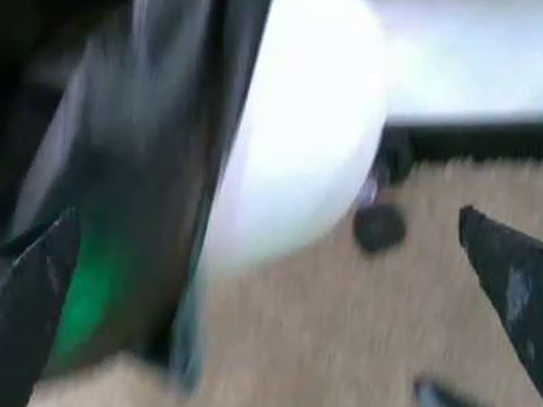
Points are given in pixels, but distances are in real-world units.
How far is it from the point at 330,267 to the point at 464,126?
204mm

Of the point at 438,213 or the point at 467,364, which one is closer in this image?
the point at 467,364

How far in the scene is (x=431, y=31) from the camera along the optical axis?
51.7 cm

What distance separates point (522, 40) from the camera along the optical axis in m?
0.50

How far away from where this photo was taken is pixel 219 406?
0.51 metres

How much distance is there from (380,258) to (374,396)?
0.446ft

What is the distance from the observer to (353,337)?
51.4cm

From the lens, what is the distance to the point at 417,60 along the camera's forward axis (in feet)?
1.78

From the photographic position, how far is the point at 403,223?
0.58 meters

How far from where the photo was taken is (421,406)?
45.4 cm

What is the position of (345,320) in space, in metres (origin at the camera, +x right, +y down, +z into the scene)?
(0.082, 0.101, 0.528)

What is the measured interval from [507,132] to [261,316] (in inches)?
13.04

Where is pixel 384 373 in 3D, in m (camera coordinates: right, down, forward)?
(0.115, 0.133, 0.482)

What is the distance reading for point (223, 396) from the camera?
0.51 metres

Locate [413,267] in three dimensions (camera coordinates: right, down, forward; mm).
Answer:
(161, 56, 541)

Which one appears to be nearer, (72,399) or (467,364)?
(467,364)

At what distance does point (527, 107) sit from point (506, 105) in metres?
0.02

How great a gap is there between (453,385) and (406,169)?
0.22 metres

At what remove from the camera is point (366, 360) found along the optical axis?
1.622ft

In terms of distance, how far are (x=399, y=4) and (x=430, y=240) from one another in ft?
0.67
